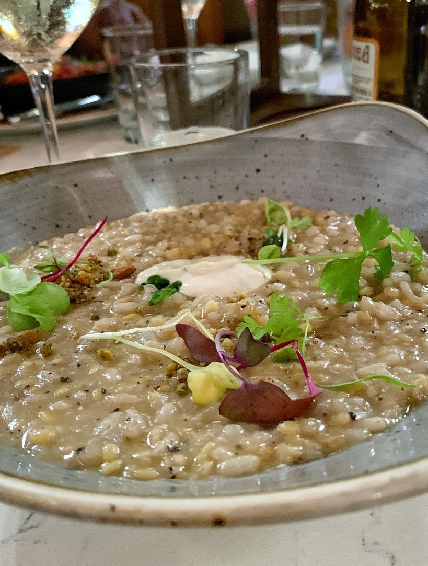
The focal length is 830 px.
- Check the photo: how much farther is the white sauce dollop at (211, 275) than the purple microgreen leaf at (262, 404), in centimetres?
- Around 9.3 centimetres deeper.
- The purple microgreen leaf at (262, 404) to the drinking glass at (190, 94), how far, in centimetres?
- The distance is about 29.8 centimetres.
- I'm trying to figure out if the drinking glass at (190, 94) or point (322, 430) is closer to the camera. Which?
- Point (322, 430), it seems.
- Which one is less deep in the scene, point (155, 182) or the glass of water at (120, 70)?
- Point (155, 182) sits closer.
